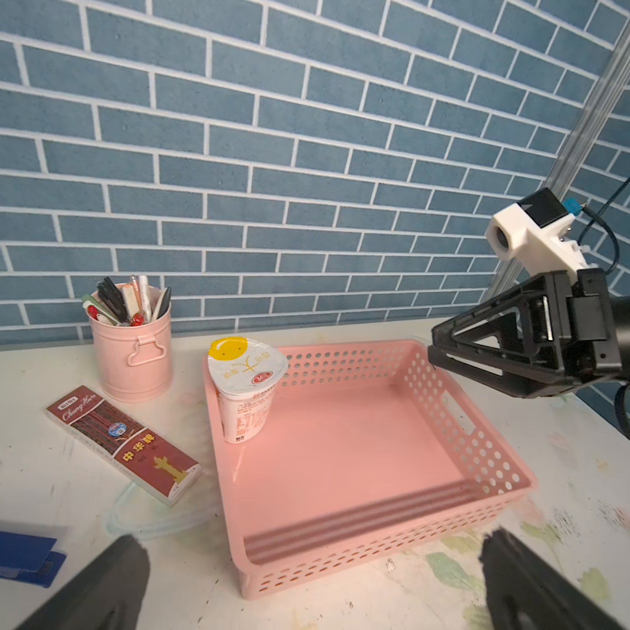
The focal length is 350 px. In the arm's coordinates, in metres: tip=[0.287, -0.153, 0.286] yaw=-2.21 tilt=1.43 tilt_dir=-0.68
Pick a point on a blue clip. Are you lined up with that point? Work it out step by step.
Blue clip: at (2, 550)
Going straight down, the gripper lands: below the picture
Error right in the picture ≈ -0.206 m
Error up in the picture ≈ 0.094 m
Picture right, in the arm's axes = (cos(yaw), sin(yaw)) = (cos(-2.21), sin(-2.21)) = (-0.597, -0.803)
Picture up, in the arm's axes = (-sin(yaw), cos(yaw)) = (0.803, -0.597)
Move = error right × picture right + error up × picture up = -0.206 × (-0.597, -0.803) + 0.094 × (0.803, -0.597) = (0.198, 0.109) m
New position = tip + move = (0.287, -0.153) + (0.198, 0.109) = (0.485, -0.044) m
Length of the move = √(0.198² + 0.109²) = 0.226 m
Lined up (within 0.02 m)? 0.226 ≥ 0.02, so no
